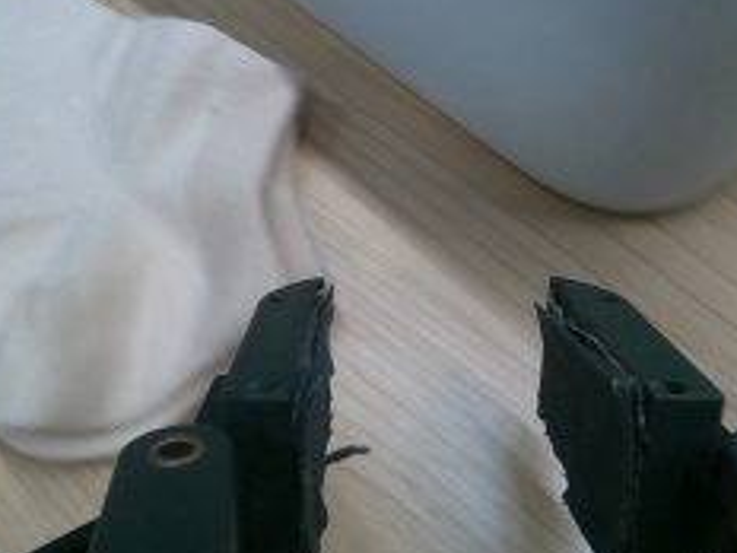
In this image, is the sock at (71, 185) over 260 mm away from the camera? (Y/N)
N
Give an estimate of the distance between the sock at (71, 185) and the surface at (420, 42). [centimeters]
8.4
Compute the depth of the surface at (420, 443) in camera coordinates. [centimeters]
12.7
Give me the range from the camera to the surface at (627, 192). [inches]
5.4
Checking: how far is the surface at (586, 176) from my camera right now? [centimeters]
13.8
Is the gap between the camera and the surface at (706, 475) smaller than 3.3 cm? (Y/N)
N
